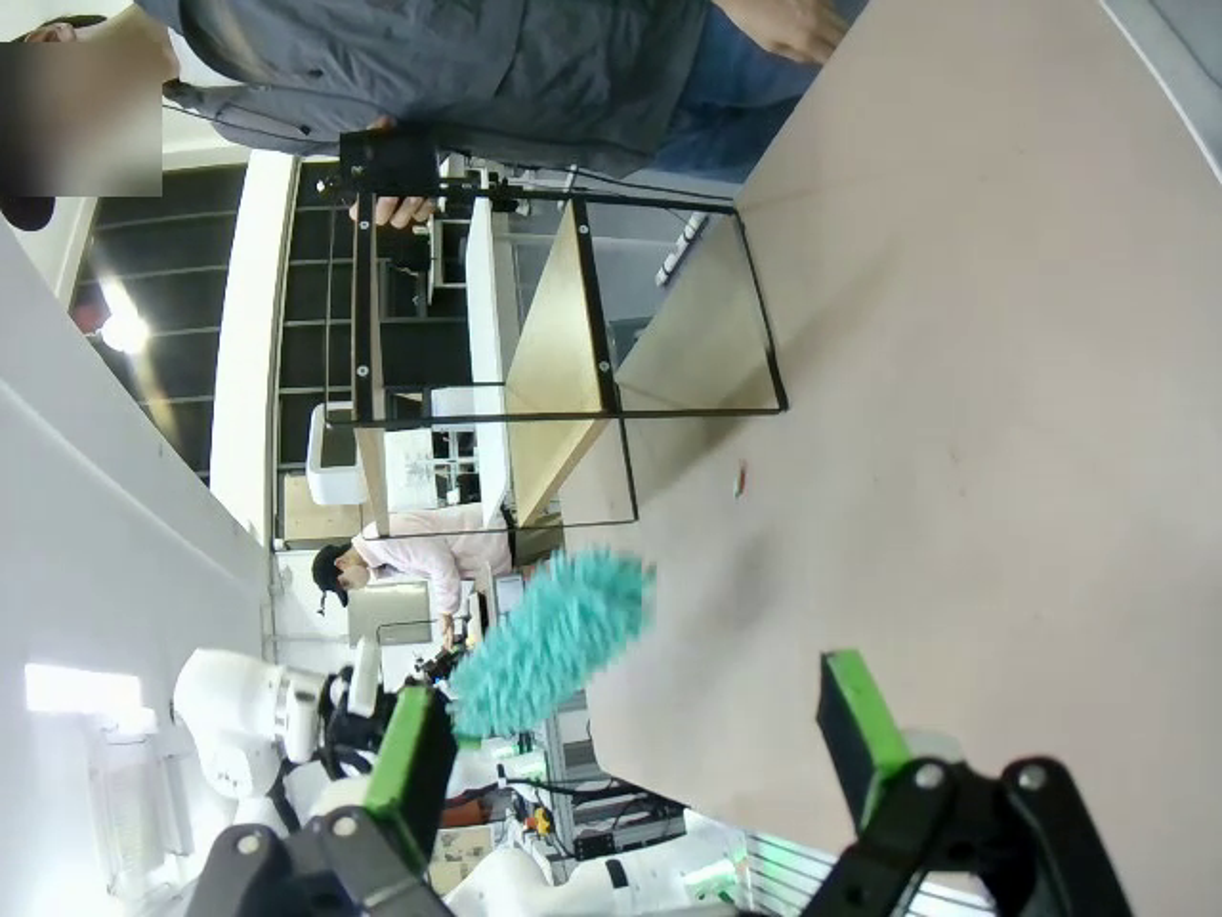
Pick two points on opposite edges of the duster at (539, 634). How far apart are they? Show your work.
Physical size ≈ 10.1 cm
Edge pixels: (512, 607), (587, 683)
Size in pixels = sqrt((587 - 512)^2 + (683 - 607)^2) = 107 px
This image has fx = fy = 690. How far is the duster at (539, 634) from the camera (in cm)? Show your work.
Depth = focal length * physical size / size in pixels = 690 * 10.1 / 107 = 65.1 cm
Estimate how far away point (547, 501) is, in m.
0.74
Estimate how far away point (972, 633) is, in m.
0.37
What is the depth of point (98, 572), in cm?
233.6
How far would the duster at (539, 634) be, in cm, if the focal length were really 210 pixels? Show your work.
Depth = focal length * physical size / size in pixels = 210 * 10.1 / 107 = 19.8 cm
